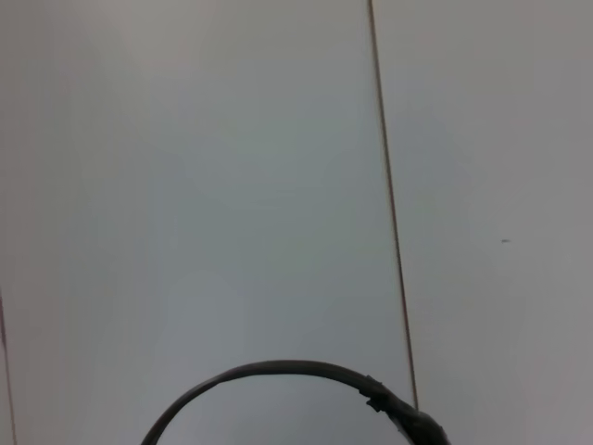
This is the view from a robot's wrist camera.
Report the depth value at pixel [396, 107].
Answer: 16.6 in
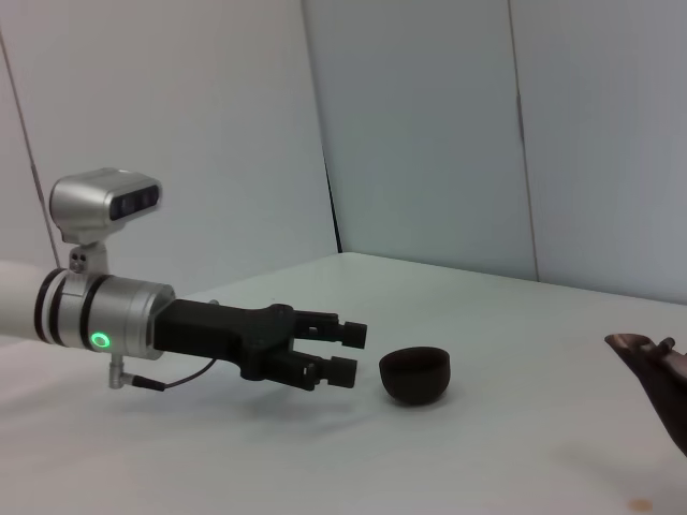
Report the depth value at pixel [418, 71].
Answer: 31.1 in
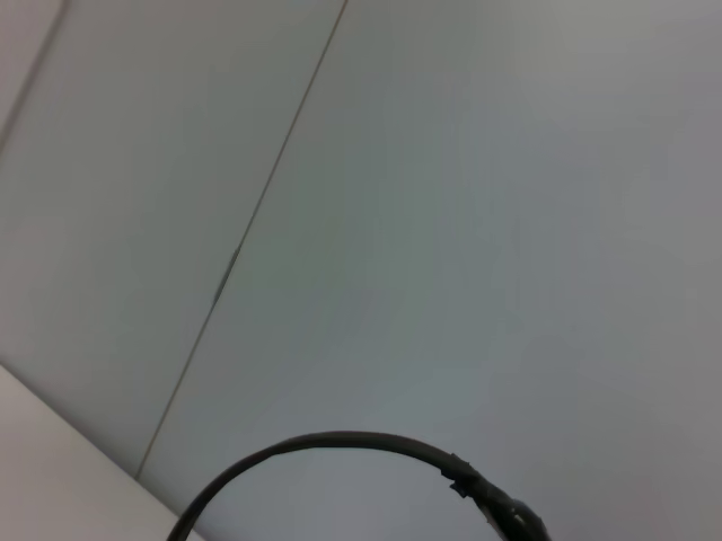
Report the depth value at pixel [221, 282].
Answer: 22.4 in
